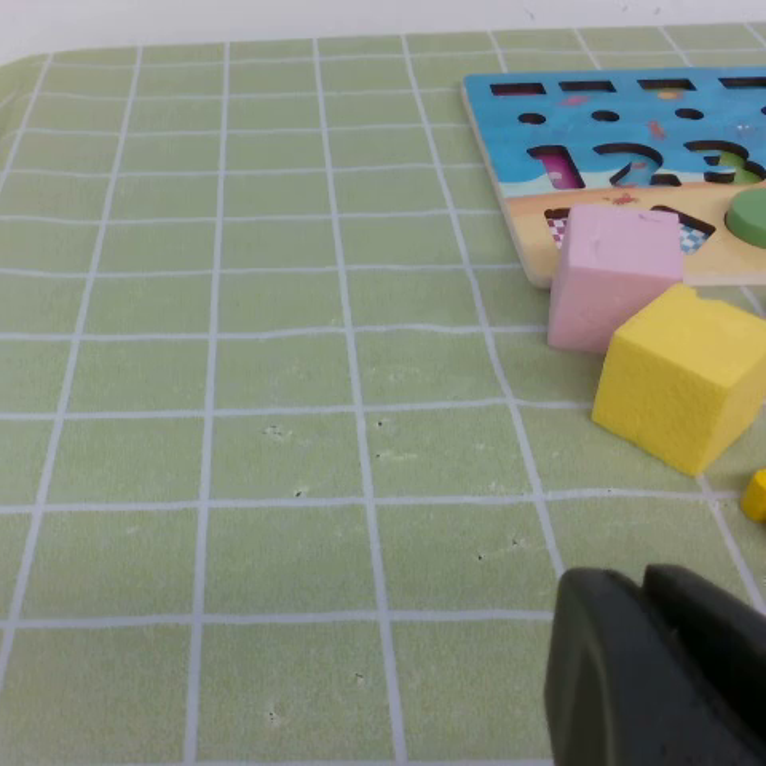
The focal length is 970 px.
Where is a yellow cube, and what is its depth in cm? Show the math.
Location: (682, 382)
Opposite edges: (647, 450), (721, 302)
Span in pixels = √((721 - 647)² + (450 - 302)²) = 165 px
True span ≈ 5.0 cm
Depth = focal length · true span / span in pixels = 970 · 5.0 / 165 = 29.4 cm
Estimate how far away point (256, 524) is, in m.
0.282
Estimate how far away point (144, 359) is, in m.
0.344
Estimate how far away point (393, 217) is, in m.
0.413
